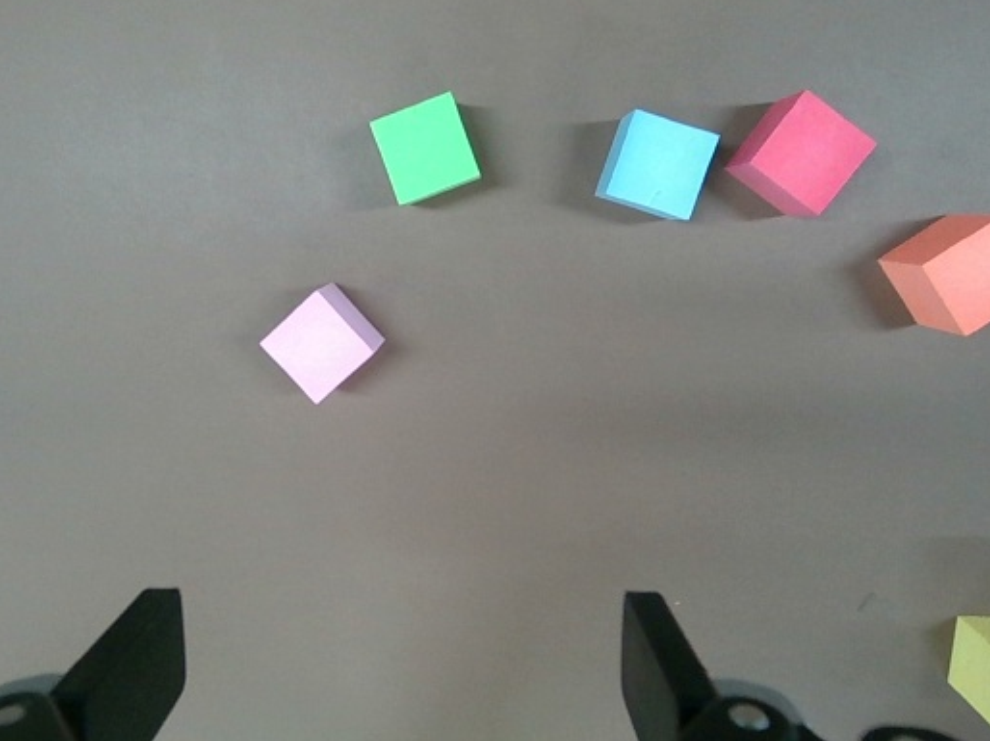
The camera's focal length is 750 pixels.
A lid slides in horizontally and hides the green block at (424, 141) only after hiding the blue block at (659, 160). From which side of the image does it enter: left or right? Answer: right
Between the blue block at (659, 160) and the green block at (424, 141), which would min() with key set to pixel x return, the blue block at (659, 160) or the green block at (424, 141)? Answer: the green block
